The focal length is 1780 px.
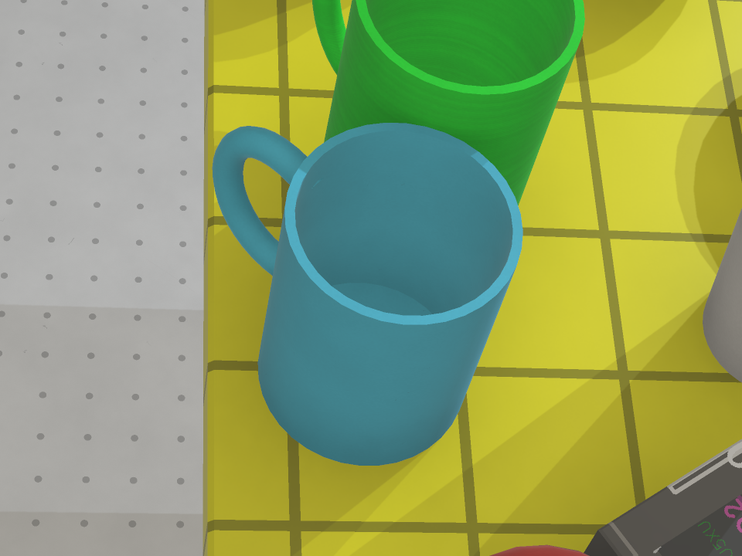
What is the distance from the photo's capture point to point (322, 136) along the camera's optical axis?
0.643 metres

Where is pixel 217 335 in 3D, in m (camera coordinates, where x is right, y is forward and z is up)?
(-0.051, 0.595, -0.019)

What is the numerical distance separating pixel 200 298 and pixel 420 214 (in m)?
0.928

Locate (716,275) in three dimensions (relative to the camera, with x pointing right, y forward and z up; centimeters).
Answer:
(11.9, 61.0, 0.1)

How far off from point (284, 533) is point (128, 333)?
35.86 inches

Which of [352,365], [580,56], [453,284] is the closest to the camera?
[352,365]

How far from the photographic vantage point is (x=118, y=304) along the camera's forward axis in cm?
146.8

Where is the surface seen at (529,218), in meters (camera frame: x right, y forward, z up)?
(0.057, 0.637, 0.021)

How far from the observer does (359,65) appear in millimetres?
541

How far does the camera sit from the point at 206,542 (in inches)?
22.14

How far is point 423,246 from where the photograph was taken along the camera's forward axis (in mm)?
581

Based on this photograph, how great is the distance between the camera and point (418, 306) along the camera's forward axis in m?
0.607

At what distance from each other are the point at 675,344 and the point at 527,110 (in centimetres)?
12.5

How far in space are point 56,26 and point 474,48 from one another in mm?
1063

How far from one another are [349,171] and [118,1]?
3.716ft

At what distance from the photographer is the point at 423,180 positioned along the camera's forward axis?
55.3 centimetres

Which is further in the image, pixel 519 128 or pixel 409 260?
pixel 409 260

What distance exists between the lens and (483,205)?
542mm

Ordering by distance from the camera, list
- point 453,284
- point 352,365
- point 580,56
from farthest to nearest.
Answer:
point 580,56 → point 453,284 → point 352,365

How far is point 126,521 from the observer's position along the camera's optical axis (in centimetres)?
137.0

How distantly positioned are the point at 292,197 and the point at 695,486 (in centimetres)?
15.4

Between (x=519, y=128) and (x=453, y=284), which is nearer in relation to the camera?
(x=519, y=128)

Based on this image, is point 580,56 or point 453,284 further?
point 580,56
